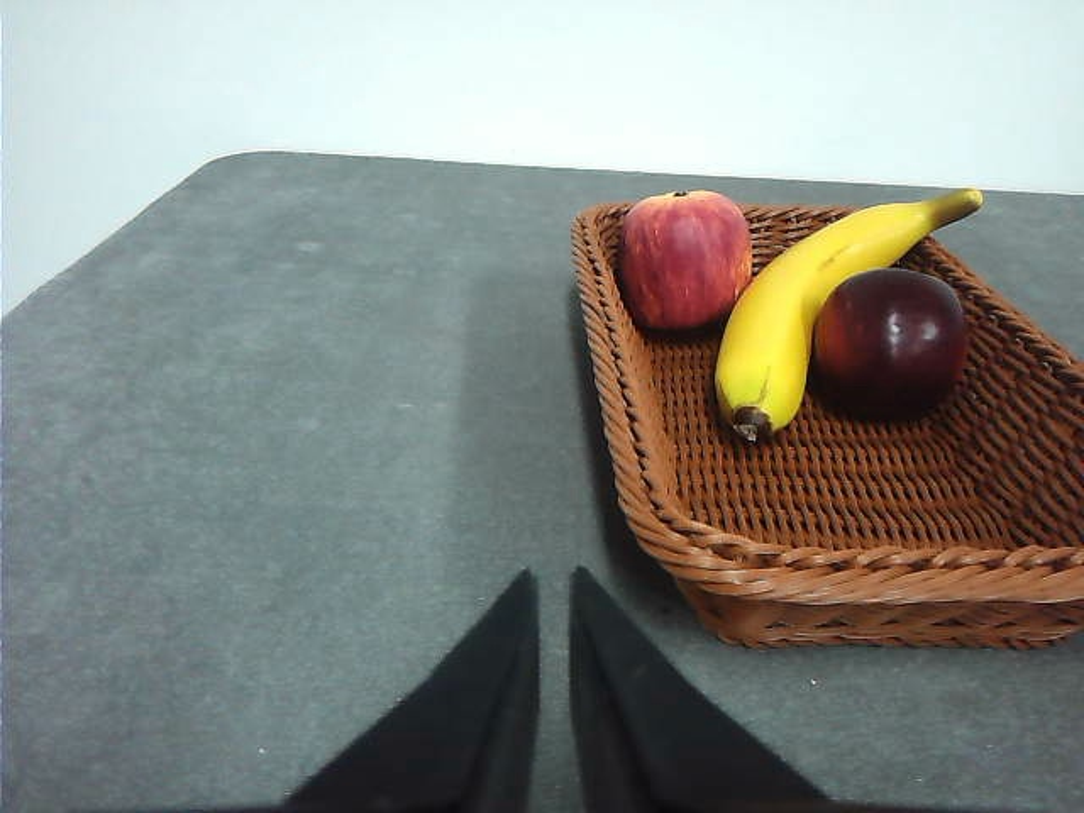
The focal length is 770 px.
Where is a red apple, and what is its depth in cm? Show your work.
Pixel: (686, 256)
Opposite edges: (677, 195), (694, 328)
Size in pixels = √((694 − 677)² + (328 − 195)²) = 134 px
Actual size ≈ 6.5 cm
Distance from the camera = focal length × actual size / size in pixels = 770 × 6.5 / 134 = 37.4 cm
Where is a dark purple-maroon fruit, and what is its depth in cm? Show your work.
Pixel: (893, 339)
Opposite edges: (871, 414), (907, 270)
Size in pixels = √((907 − 871)² + (414 − 270)²) = 148 px
Actual size ≈ 6.4 cm
Distance from the camera = focal length × actual size / size in pixels = 770 × 6.4 / 148 = 33.3 cm
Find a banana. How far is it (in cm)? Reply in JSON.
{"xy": [796, 305], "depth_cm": 35.4}
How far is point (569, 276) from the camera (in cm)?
49.7
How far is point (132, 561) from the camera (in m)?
0.273
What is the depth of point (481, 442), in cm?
34.2
